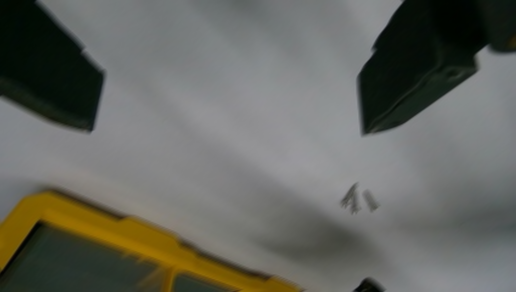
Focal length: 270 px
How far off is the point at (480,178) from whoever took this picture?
approx. 24.0 centimetres
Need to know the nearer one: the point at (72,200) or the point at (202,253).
the point at (72,200)
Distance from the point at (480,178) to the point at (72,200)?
approx. 36.2 centimetres
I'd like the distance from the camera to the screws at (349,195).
approx. 24.3 centimetres
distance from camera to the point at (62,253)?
approx. 20.4 centimetres
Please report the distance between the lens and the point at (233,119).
approx. 18.5 centimetres
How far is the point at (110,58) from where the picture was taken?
approx. 15.3 centimetres
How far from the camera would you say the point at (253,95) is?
approx. 17.5 centimetres
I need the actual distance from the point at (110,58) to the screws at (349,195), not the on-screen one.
approx. 21.5 centimetres
